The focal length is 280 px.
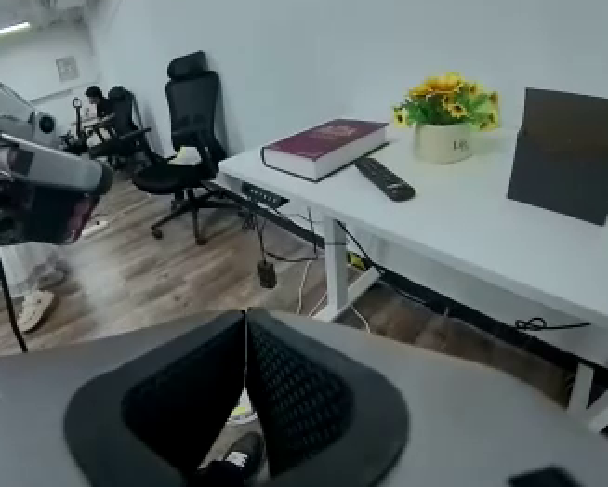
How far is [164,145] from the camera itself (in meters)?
2.862

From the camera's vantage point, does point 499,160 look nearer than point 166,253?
Yes

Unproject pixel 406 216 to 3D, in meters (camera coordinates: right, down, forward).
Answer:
(0.154, -0.036, 0.424)

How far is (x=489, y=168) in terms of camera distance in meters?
0.512

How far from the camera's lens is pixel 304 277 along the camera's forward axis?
4.773 feet

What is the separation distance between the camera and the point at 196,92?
5.174 feet

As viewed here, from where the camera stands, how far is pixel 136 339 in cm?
8.2

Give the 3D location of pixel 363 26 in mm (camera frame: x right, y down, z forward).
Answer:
(236, -712, 782)

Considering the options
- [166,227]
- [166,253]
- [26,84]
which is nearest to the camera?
[166,253]

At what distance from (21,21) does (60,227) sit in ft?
19.802

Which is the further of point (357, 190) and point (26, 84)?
point (26, 84)

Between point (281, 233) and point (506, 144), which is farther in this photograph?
point (281, 233)

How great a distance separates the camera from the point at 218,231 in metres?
1.840

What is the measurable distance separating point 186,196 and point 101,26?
3696mm

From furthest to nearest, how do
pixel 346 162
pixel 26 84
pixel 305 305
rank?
1. pixel 26 84
2. pixel 305 305
3. pixel 346 162

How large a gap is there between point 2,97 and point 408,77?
98.8cm

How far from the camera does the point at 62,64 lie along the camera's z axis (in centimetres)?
311.4

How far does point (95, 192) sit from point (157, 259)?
164.3cm

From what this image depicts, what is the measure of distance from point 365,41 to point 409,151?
50.6 centimetres

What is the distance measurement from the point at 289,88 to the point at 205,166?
2.433 ft

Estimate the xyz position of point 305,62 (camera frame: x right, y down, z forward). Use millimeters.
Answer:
(33, -747, 1023)

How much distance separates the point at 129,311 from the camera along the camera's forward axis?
50.39 inches

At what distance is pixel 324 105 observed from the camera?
109.1 centimetres
